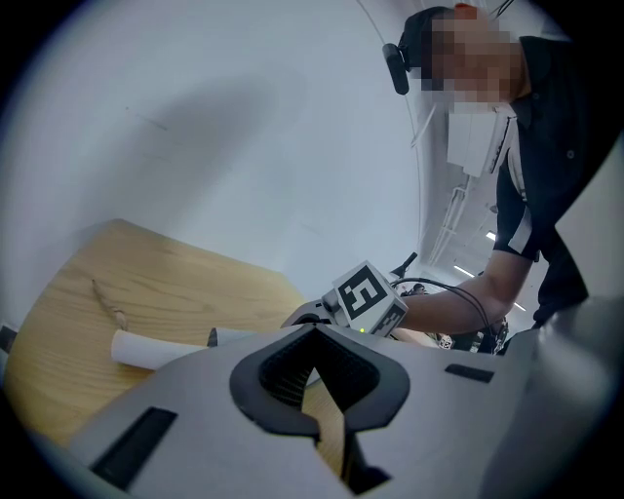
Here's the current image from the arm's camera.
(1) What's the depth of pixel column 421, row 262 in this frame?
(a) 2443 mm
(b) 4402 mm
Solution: b
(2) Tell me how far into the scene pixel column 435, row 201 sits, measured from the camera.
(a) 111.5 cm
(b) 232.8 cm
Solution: b
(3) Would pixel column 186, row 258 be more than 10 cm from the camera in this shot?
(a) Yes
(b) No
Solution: a
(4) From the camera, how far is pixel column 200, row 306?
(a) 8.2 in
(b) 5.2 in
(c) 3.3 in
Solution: a
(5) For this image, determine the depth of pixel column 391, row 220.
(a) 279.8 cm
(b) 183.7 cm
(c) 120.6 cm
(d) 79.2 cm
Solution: c
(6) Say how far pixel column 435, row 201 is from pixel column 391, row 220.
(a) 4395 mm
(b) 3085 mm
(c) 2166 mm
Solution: c
